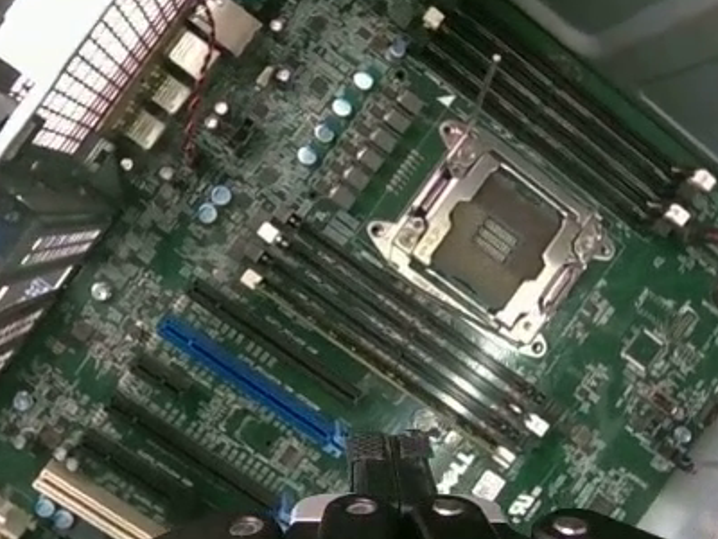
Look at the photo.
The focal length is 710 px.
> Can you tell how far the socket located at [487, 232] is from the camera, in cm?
33.0 cm
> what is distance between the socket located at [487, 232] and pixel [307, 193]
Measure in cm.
8.5 cm
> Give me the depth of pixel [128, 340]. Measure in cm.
31.6 cm
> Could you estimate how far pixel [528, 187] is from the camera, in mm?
328 mm
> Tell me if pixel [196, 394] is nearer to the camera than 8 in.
no
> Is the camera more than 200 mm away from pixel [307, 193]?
yes
